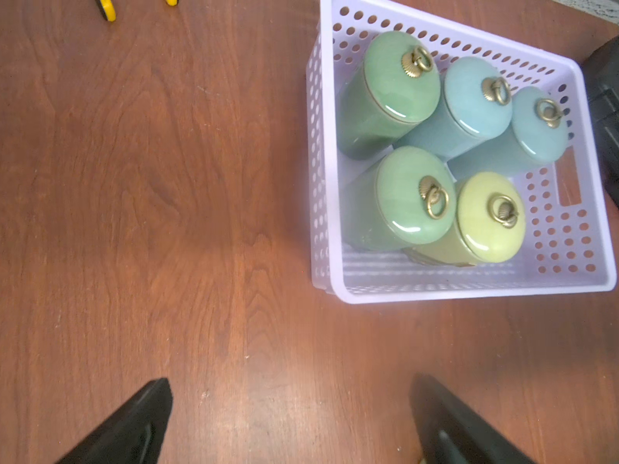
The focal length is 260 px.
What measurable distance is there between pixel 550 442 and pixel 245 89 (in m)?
0.556

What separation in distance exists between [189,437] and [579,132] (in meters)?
0.516

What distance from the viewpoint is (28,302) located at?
0.618 ft

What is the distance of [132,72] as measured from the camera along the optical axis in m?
0.238

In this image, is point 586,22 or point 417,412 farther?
point 586,22

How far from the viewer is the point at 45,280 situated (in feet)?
0.635

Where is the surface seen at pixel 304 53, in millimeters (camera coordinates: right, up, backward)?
(-7, 194, -306)

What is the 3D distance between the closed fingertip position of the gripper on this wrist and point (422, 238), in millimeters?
166

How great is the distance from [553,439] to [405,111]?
0.440 meters

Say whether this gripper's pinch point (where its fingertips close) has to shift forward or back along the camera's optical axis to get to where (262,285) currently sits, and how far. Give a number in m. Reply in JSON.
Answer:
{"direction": "forward", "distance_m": 0.158}

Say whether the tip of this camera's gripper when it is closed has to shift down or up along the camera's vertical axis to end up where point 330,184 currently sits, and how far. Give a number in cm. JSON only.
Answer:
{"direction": "up", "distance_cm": 8.6}

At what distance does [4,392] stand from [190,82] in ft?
0.936

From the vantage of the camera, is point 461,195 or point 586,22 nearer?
point 461,195

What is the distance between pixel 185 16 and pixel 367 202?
0.258 m

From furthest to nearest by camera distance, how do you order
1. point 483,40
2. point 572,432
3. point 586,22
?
point 586,22, point 572,432, point 483,40

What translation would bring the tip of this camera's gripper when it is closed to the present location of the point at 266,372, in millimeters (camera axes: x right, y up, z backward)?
(-35, -73, -149)

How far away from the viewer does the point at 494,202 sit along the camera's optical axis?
238 millimetres

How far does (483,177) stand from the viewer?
247mm

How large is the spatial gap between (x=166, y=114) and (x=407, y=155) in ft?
0.736

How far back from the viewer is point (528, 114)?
0.916 ft

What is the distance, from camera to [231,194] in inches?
10.02

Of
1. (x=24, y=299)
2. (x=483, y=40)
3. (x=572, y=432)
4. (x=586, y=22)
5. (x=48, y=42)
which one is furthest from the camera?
(x=586, y=22)

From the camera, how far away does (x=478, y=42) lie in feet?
0.968

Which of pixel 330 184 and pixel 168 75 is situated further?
pixel 168 75

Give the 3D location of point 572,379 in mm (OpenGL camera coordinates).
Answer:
(363, -192, -380)

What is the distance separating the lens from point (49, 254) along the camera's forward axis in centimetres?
19.7

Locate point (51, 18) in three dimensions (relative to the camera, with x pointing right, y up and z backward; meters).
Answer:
(-0.231, 0.179, -0.222)
